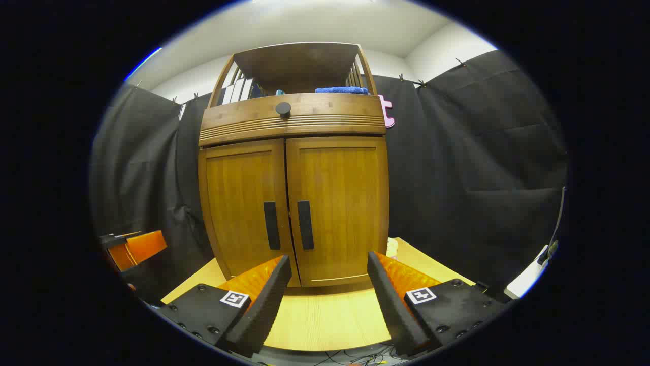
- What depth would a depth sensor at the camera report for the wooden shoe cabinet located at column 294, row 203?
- Approx. 0.429 m
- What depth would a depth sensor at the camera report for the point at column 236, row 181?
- Approx. 0.405 m
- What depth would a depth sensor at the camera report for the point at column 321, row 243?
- Approx. 0.447 m
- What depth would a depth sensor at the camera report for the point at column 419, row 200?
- Approx. 1.026 m
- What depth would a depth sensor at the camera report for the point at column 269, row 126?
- Approx. 0.401 m
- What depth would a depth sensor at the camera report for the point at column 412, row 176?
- Approx. 1.017 m
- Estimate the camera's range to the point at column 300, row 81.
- Approx. 0.753 m
